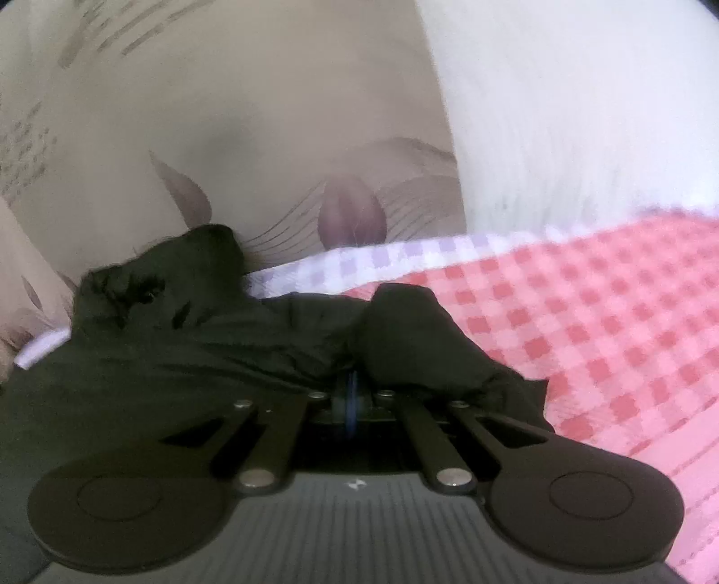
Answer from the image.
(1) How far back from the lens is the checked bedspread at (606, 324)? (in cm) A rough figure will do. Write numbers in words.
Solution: sixteen centimetres
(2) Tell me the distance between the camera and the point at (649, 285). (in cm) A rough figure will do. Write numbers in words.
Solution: sixteen centimetres
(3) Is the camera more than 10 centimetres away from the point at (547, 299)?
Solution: yes
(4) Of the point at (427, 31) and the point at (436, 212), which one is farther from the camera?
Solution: the point at (436, 212)
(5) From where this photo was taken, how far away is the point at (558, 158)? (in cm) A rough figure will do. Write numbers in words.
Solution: twenty-two centimetres
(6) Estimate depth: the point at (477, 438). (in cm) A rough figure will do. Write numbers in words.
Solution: seven centimetres
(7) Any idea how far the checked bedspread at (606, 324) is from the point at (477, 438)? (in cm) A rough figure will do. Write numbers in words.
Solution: fifteen centimetres
